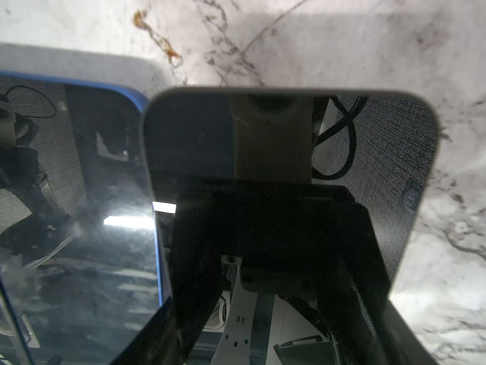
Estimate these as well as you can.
**the 3d offset from hand to the blue-rimmed phone at pixel (68, 191) in hand frame
a) left: 7 cm; up: 5 cm; forward: 0 cm
b) right: 7 cm; down: 5 cm; forward: 0 cm
c) left: 7 cm; down: 5 cm; forward: 0 cm
d) right: 7 cm; up: 5 cm; forward: 0 cm**
a

